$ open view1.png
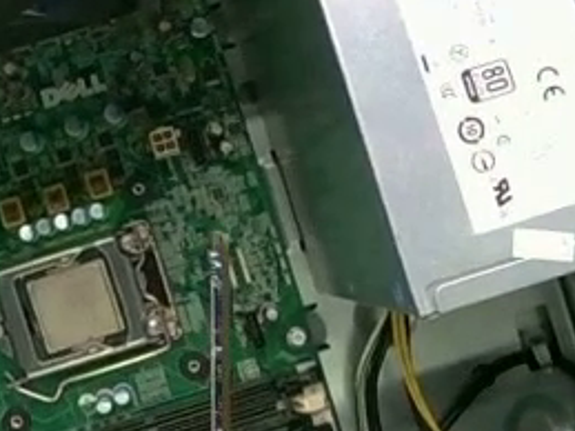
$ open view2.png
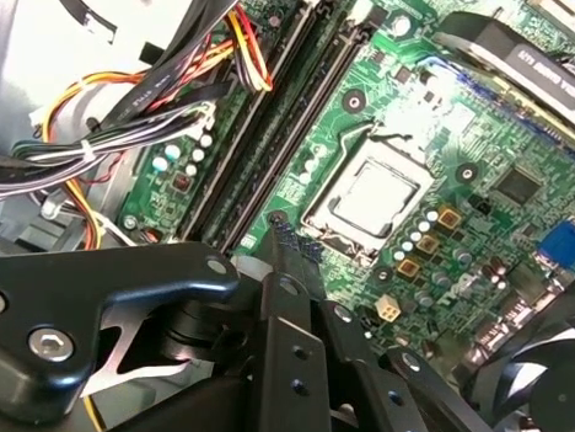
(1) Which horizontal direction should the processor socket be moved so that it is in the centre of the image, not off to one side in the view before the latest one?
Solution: Right
